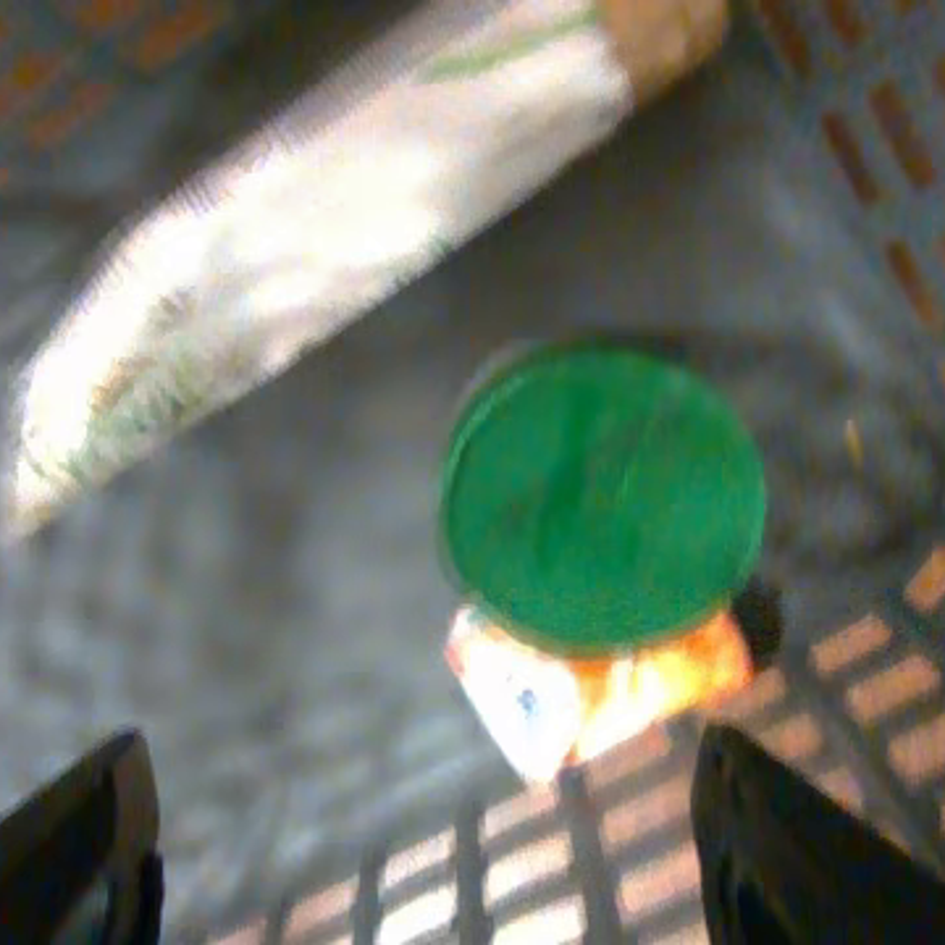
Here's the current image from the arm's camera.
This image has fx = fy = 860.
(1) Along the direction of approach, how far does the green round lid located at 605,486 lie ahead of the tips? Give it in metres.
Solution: Looks like 0.080 metres.
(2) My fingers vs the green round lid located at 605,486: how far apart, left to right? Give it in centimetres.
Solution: 3.5 centimetres to the right.
